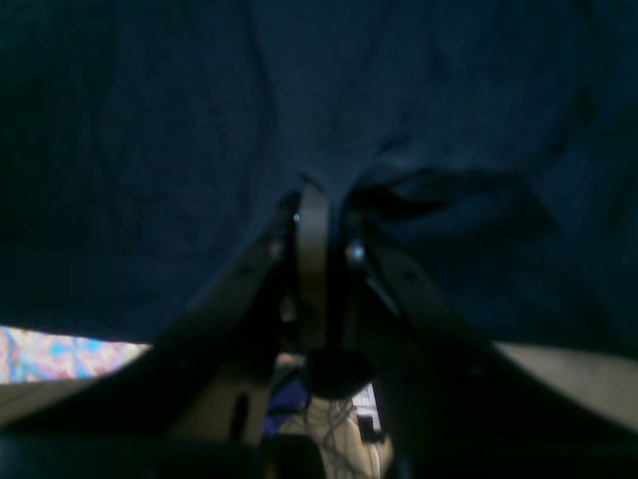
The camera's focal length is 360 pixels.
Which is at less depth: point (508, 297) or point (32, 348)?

Point (508, 297), it seems.

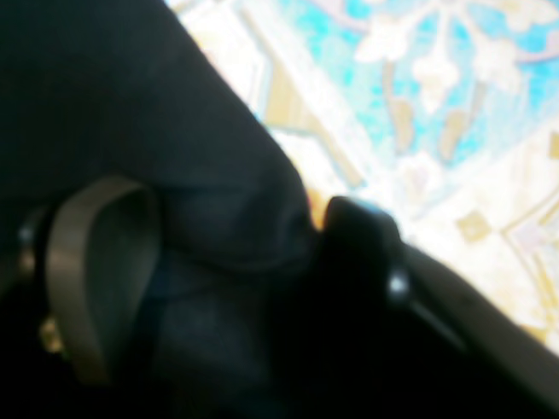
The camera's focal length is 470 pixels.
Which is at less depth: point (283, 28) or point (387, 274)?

Point (387, 274), it seems.

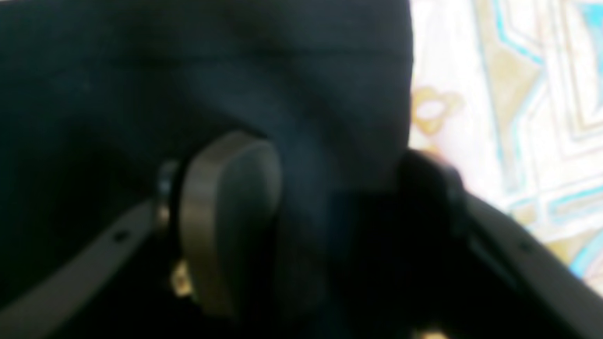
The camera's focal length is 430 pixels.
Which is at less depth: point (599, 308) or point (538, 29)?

Point (599, 308), it seems.

